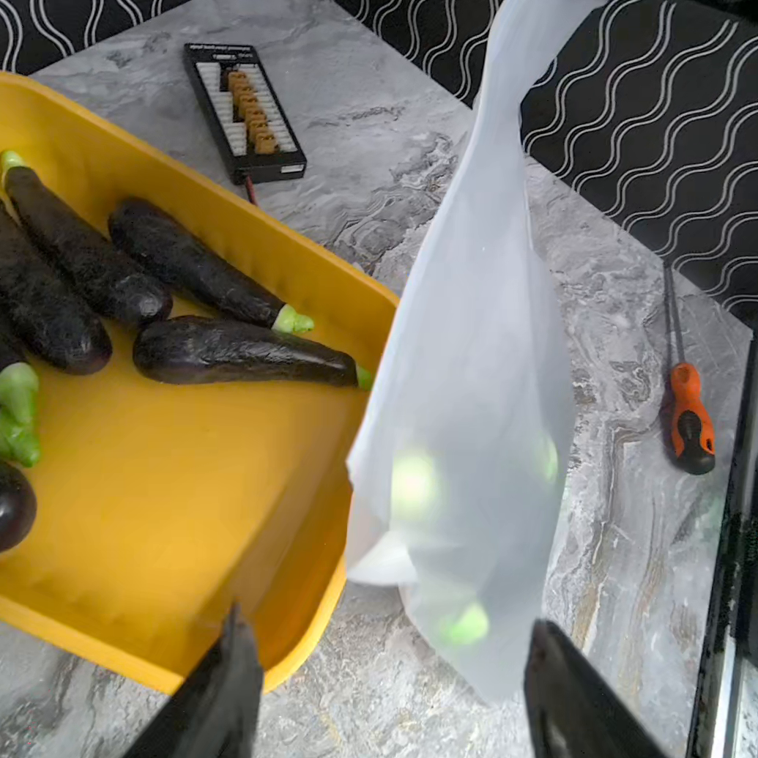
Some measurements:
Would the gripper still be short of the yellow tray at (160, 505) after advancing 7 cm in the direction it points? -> Yes.
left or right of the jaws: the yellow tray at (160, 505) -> For the yellow tray at (160, 505), it's left.
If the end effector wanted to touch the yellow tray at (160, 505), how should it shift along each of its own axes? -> It's 14.6 cm left, 11.9 cm down and 17.6 cm forward in the gripper's frame.
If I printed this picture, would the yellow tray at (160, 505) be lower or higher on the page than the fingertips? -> The yellow tray at (160, 505) is higher in the picture.
